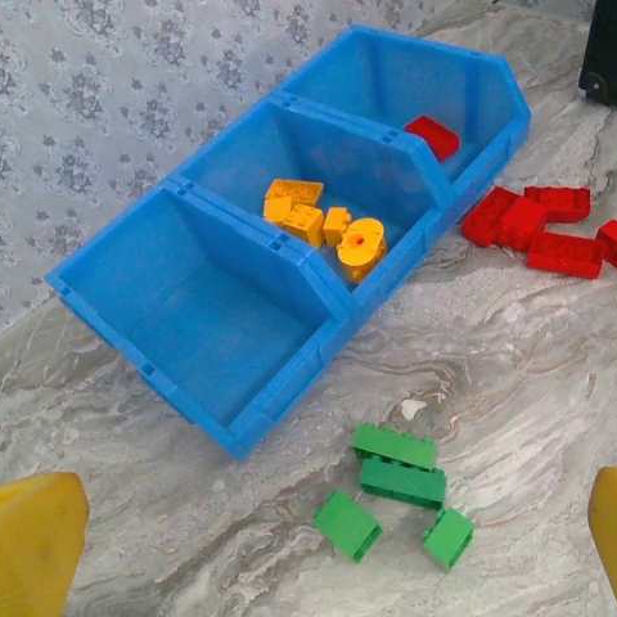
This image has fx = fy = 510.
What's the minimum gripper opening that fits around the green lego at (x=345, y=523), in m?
0.043 m.
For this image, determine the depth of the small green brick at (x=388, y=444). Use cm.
39.2 cm.
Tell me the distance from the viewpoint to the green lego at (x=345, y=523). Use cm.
36.5 cm.
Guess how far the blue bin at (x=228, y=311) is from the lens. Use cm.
53.8 cm.
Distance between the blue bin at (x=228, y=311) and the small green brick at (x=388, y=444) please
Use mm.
235 mm.
